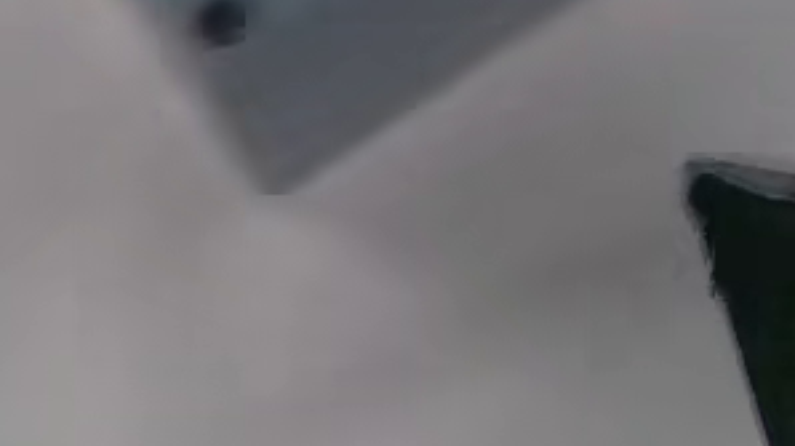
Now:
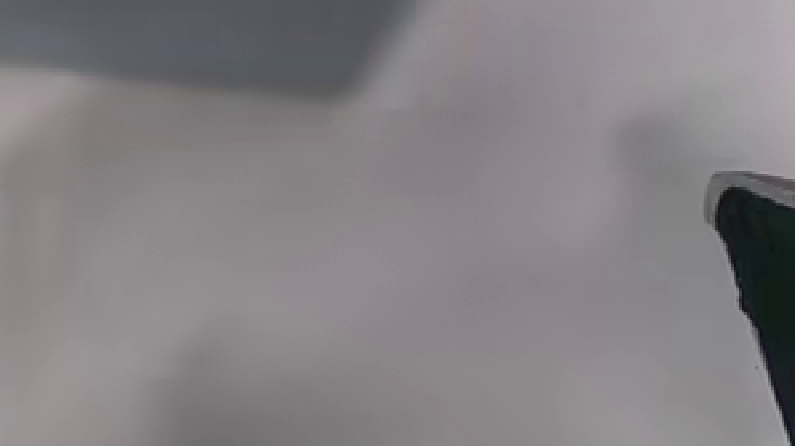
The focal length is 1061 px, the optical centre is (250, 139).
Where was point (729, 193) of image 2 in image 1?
on the gripper
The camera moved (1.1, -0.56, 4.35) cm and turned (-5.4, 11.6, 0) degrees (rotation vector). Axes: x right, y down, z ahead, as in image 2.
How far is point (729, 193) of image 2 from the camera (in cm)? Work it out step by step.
In image 1: it moves with the camera, so can't triangulate
Estimated depth ≈ 10.0 cm
